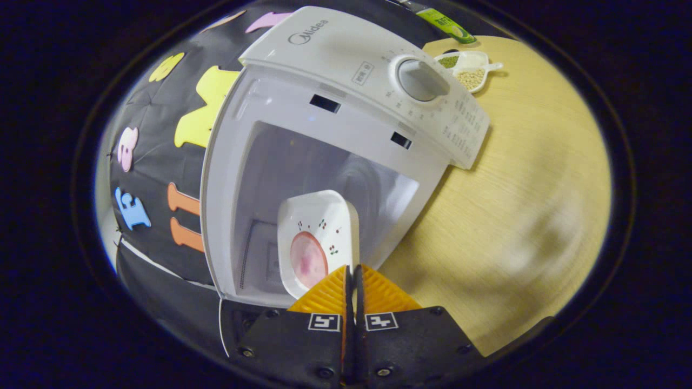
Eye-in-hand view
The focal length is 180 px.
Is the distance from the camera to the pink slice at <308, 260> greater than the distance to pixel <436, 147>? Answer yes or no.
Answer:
Yes
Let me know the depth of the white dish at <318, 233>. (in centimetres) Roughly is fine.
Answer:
About 19 cm
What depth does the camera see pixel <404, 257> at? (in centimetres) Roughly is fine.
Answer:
About 22 cm
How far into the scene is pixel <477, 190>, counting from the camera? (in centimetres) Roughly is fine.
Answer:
About 16 cm
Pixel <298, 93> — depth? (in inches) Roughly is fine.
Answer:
About 4 in
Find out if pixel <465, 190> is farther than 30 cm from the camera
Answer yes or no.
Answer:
No
